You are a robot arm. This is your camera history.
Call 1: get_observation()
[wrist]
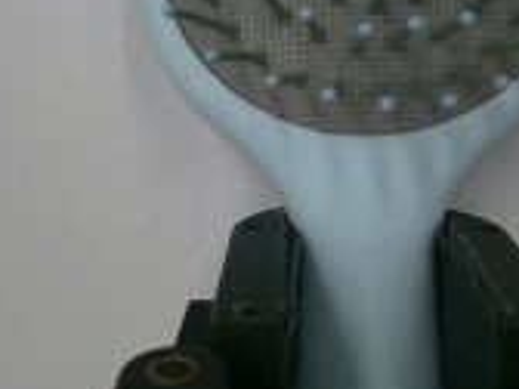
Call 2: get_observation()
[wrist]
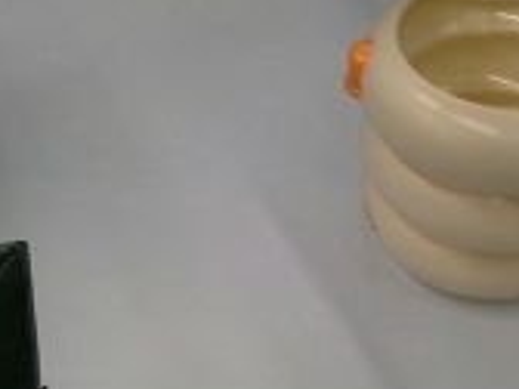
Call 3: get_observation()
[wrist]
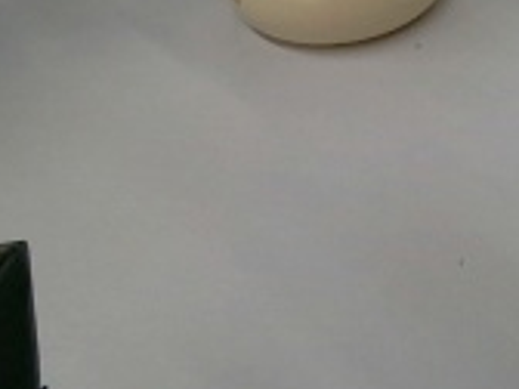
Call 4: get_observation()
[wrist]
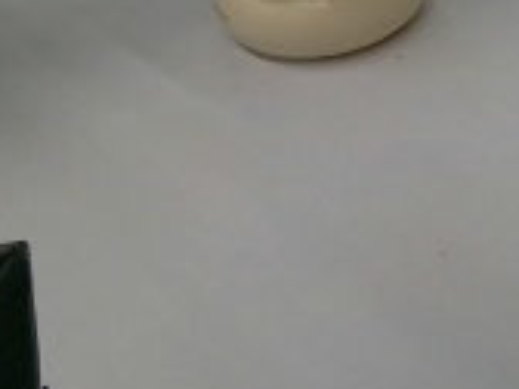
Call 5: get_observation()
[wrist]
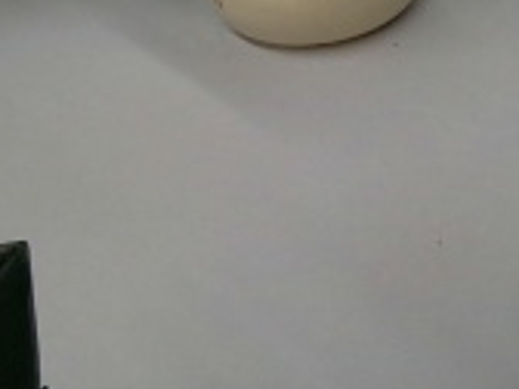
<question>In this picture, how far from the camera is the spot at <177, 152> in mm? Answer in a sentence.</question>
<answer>The z-distance from the camera to the spot at <177, 152> is 270 mm.</answer>
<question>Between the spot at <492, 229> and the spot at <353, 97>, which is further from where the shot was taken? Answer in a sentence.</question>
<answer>Measured from the camera, the farther of the spot at <353, 97> and the spot at <492, 229> is the spot at <353, 97>.</answer>
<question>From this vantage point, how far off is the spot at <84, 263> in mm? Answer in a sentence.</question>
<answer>In this image, the depth of the spot at <84, 263> is roughly 237 mm.</answer>
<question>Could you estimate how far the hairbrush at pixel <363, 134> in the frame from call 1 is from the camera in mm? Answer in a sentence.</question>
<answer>The distance between the lens and the hairbrush at pixel <363, 134> in the frame from call 1 is 88 mm.</answer>
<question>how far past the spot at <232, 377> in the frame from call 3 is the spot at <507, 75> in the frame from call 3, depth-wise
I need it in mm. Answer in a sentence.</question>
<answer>The depth offset of the spot at <507, 75> in the frame from call 3 relative to the spot at <232, 377> in the frame from call 3 is 67 mm.</answer>
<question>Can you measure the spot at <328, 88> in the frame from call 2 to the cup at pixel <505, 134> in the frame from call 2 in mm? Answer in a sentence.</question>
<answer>The real-world distance between the spot at <328, 88> in the frame from call 2 and the cup at pixel <505, 134> in the frame from call 2 is approximately 171 mm.</answer>
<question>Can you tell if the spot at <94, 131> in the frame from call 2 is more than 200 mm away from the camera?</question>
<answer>yep</answer>
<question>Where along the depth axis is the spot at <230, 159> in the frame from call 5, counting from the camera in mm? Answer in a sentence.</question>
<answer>By my estimate, the spot at <230, 159> in the frame from call 5 is 261 mm from the camera.</answer>
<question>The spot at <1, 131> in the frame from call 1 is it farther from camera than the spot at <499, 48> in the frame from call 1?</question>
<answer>yep</answer>
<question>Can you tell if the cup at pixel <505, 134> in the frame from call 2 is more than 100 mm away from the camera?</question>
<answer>yep</answer>
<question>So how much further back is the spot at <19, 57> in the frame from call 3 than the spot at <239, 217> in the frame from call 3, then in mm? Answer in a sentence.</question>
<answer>Subtracting the depth of the spot at <239, 217> in the frame from call 3 from that of the spot at <19, 57> in the frame from call 3 gives 105 mm.</answer>
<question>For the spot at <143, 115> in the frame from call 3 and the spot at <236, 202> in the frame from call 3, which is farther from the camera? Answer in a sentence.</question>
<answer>As for the spot at <143, 115> in the frame from call 3 and the spot at <236, 202> in the frame from call 3, the farther away is the spot at <143, 115> in the frame from call 3.</answer>
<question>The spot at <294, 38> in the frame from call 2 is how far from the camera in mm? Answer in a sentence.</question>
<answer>Measured from the camera, the spot at <294, 38> in the frame from call 2 is 392 mm away.</answer>
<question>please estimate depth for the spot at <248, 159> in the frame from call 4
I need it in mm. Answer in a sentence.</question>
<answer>The spot at <248, 159> in the frame from call 4 lies at roughly 266 mm from the camera.</answer>
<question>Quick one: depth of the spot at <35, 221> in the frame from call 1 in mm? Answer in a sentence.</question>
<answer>The distance from the camera to the spot at <35, 221> in the frame from call 1 is 121 mm.</answer>
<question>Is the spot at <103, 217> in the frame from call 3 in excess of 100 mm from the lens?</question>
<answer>yep</answer>
